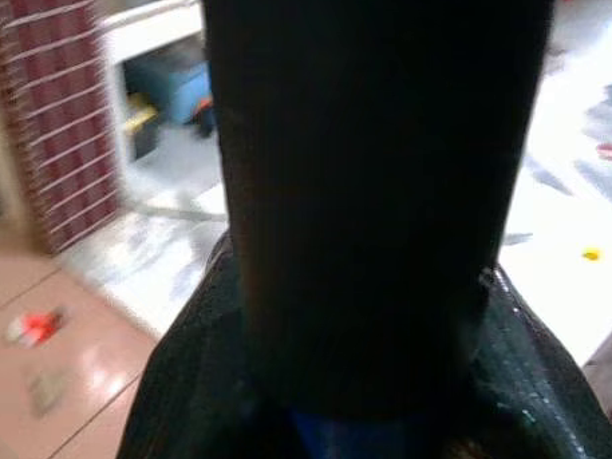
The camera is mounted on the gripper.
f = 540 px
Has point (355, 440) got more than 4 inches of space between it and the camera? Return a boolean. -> False
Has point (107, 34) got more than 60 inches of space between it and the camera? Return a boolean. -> False
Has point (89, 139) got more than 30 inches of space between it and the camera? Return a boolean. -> True
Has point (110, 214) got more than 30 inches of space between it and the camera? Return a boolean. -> True
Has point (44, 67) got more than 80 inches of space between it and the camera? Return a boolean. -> False
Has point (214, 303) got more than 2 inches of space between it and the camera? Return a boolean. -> True
